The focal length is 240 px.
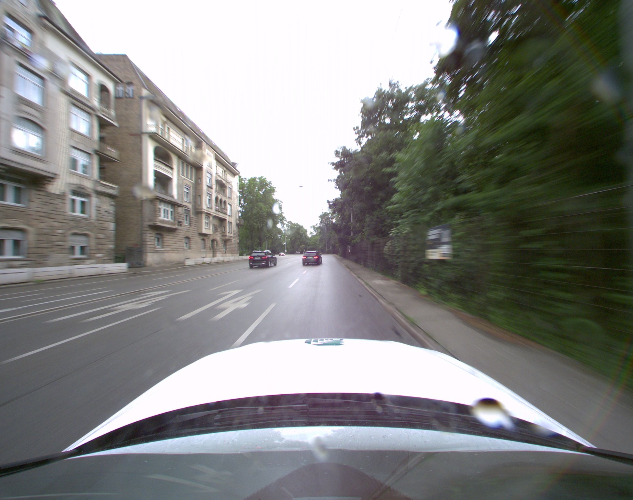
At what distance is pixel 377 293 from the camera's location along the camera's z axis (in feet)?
24.9

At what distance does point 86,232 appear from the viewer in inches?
766

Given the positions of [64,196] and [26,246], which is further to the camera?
[64,196]

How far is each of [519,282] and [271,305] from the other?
5797mm

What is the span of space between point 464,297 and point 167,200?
103ft

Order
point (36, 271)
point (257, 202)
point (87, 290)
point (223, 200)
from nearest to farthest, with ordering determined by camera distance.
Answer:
point (87, 290)
point (36, 271)
point (223, 200)
point (257, 202)

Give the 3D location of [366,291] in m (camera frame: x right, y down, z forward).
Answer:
(1.65, 1.53, 8.51)

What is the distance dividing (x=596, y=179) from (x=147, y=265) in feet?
105

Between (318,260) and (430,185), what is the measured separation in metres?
16.0

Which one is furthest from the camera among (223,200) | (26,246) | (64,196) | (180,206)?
(223,200)

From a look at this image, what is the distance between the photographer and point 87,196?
19.8 meters

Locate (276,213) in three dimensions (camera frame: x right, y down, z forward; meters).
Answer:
(-12.98, -10.17, 68.74)

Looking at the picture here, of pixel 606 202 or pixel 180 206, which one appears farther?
pixel 180 206

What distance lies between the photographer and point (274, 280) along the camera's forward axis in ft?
39.2

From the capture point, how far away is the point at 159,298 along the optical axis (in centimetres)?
789

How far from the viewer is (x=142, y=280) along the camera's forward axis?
1384cm

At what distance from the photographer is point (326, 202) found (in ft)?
111

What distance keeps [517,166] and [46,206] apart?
2623 cm

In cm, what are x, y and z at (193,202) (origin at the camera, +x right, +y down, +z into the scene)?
(-1886, -681, 3501)

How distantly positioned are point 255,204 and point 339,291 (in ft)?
198

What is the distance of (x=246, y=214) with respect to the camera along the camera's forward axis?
64433 mm

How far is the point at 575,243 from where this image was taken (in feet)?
10.5

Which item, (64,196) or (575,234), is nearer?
(575,234)
